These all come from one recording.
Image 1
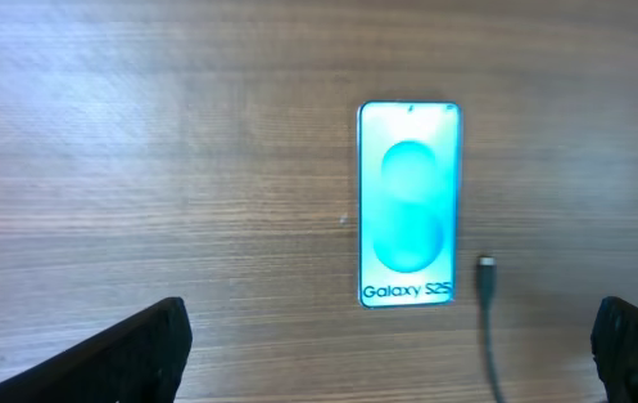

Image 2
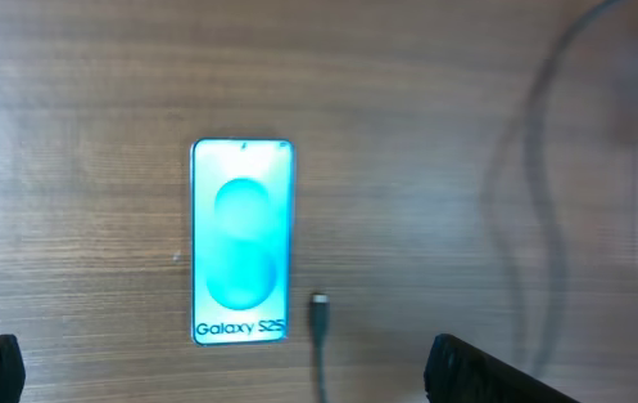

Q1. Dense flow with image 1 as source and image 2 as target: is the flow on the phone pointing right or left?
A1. Left

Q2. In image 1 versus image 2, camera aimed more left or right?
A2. Left

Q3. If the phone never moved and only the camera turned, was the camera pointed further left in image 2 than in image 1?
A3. No

